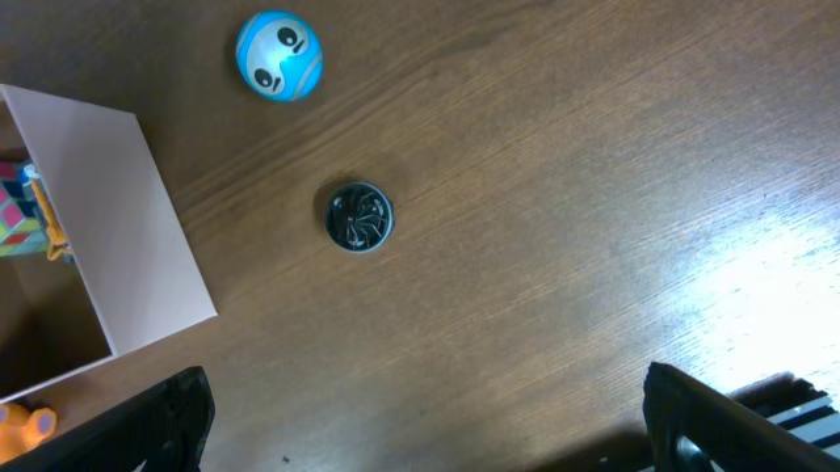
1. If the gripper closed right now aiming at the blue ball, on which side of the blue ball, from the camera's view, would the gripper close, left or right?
Right
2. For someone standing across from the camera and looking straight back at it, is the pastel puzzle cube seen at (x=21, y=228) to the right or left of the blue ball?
Right
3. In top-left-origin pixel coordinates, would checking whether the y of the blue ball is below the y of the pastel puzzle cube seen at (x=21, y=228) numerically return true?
Yes
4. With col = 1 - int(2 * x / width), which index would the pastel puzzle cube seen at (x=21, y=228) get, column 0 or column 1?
Column 1
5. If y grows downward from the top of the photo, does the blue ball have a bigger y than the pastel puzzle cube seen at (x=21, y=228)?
No
